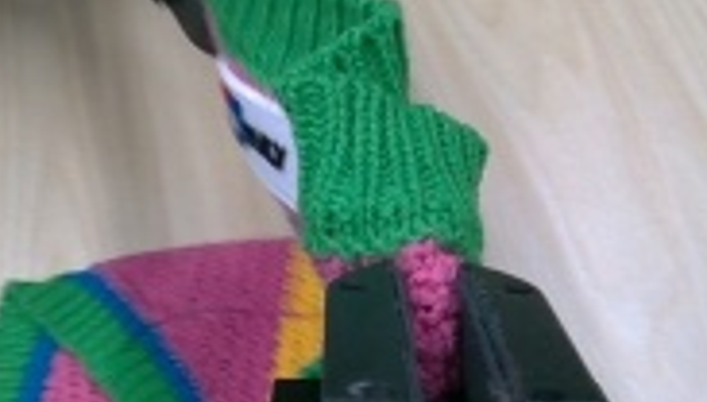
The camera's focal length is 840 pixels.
I'd like the distance from the camera to pixel <349, 179>.
A. 24.8cm B. 11.7cm
Answer:
B
I'd like the distance from the camera to pixel <666, 241>.
A. 4.1cm B. 26.4cm C. 14.2cm D. 7.7cm
Answer:
B
I'd like the distance from the camera to pixel <144, 164>.
A. 29.0cm B. 4.8cm C. 8.7cm D. 15.9cm
Answer:
A
I'd like the distance from the camera to pixel <372, 257>.
A. 3.4cm B. 6.1cm C. 11.2cm
Answer:
C
